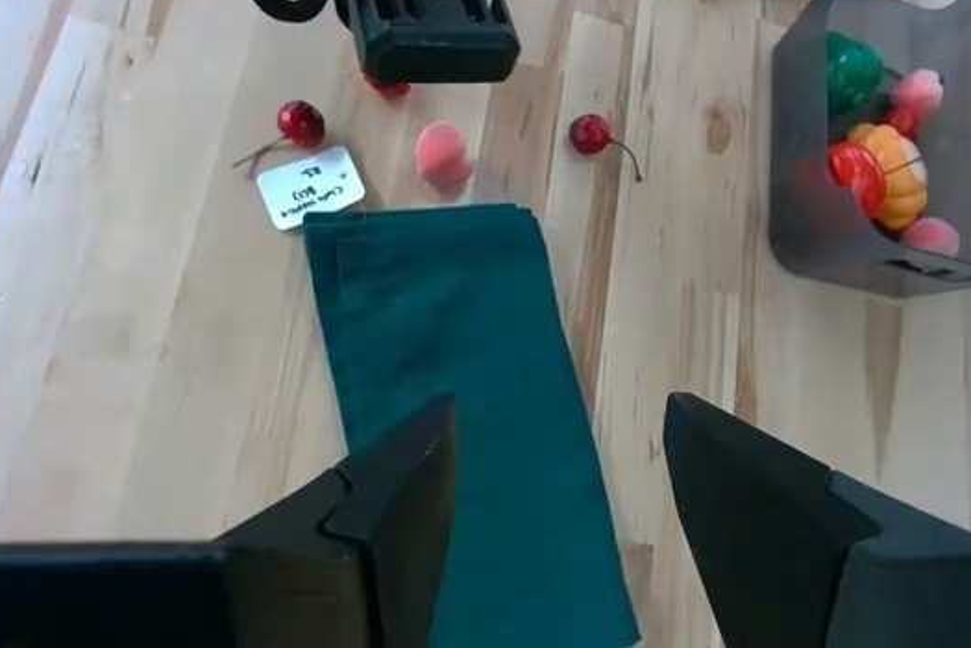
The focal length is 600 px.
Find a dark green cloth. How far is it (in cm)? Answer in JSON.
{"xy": [433, 289], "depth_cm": 31.5}
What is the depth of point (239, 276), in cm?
30.2
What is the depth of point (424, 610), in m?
0.082
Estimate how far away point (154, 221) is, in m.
0.297
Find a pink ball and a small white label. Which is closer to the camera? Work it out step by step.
Pink ball: at (931, 234), depth ≈ 38.7 cm
Small white label: at (311, 186), depth ≈ 31.9 cm
Depths: 31.9 < 38.7
Closer: small white label
